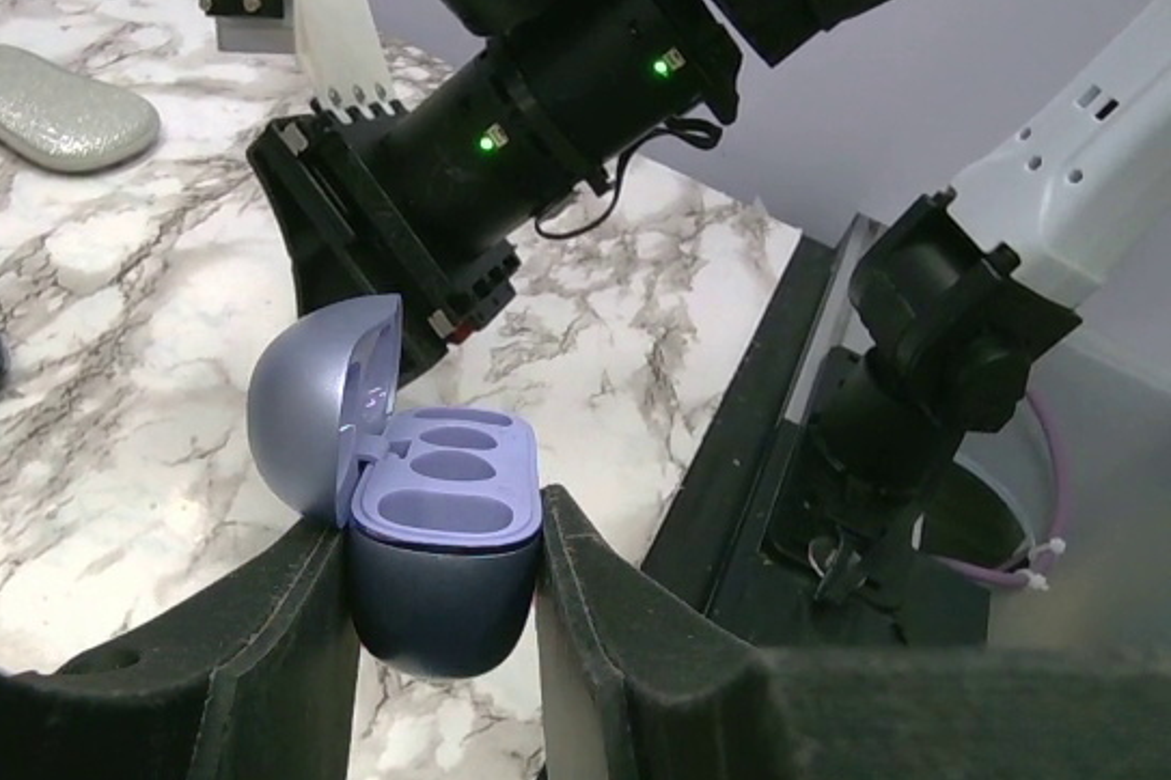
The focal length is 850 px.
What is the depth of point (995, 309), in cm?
35.8
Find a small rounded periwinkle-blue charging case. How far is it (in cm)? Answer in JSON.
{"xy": [430, 488], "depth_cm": 12.0}
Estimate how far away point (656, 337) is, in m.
0.520
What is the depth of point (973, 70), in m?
0.600
